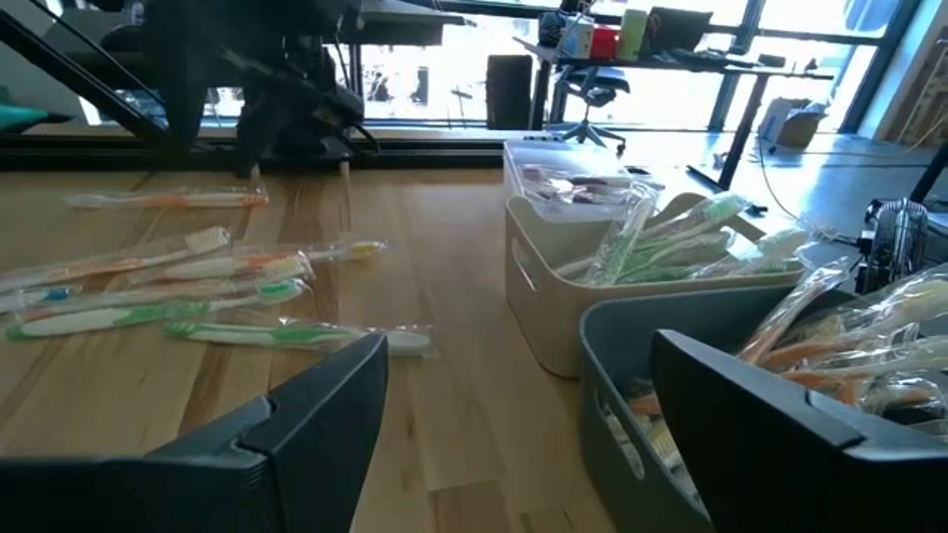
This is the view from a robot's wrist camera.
How far does the TCP still need to travel forward to reach the level of the grey bin near (x=716, y=316)? (Unit: cm) Answer in JSON. -> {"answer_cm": 17.3}
How far must the arm move sideways so the gripper is aligned with the toothbrush near (x=409, y=342)? (Unit: cm) Answer in JSON. Positive means right. -> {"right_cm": -6.3}
how far is the beige bin near (x=548, y=301) off the gripper centerline, left or right? (Unit: cm) Answer in JSON. Positive means right. -> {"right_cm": 3.0}
